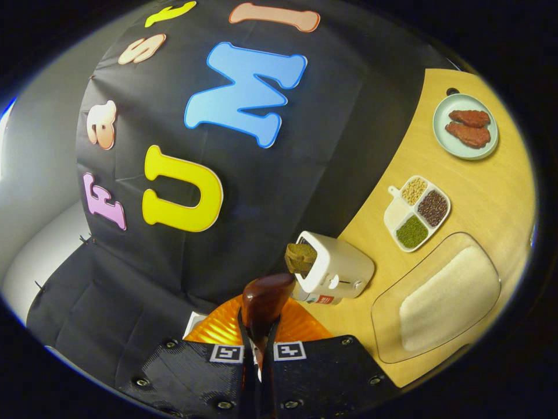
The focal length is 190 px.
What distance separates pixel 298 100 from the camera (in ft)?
1.45

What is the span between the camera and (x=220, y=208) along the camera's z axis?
605mm

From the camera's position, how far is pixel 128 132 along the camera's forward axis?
0.43 meters

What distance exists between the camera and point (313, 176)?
55.7cm

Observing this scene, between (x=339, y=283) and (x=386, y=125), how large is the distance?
525 mm

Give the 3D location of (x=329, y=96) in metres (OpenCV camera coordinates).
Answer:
(0.155, -0.362, 0.429)

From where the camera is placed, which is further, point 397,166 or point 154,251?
point 154,251

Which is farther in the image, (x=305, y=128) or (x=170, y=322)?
(x=170, y=322)

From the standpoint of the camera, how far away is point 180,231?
66.6 centimetres

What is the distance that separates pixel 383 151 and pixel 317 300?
0.54m

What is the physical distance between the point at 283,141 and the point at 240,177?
0.18 meters

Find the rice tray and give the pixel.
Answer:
[444, 299]

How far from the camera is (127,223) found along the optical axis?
2.048 feet

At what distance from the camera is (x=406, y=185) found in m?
0.42

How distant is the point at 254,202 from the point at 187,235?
319 millimetres

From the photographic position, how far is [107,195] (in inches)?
22.27

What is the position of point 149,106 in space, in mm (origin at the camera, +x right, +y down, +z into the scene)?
(-391, -377, 391)
